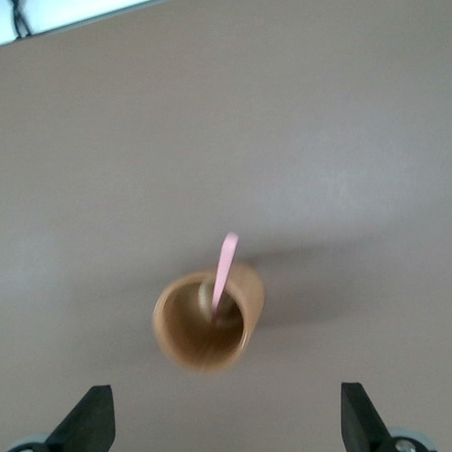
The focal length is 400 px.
Input: Right or left: which way to slide the gripper toward the orange-brown cup?
A. left B. right
Output: A
Input: The orange-brown cup — how far ahead of the fingertips along the approach axis?
A. 8 inches B. 5 inches
Output: A
